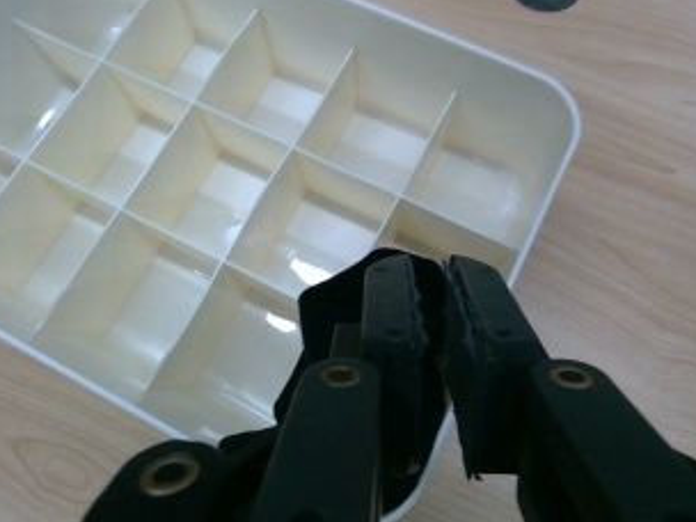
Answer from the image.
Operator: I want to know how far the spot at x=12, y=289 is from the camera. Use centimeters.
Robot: 27.7
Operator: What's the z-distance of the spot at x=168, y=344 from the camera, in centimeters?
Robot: 26.6
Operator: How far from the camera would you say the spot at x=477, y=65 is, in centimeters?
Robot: 21.9
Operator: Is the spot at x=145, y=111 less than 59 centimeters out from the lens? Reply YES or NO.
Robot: YES
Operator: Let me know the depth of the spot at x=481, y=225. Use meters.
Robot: 0.266
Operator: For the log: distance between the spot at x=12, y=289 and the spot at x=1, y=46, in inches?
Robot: 5.1
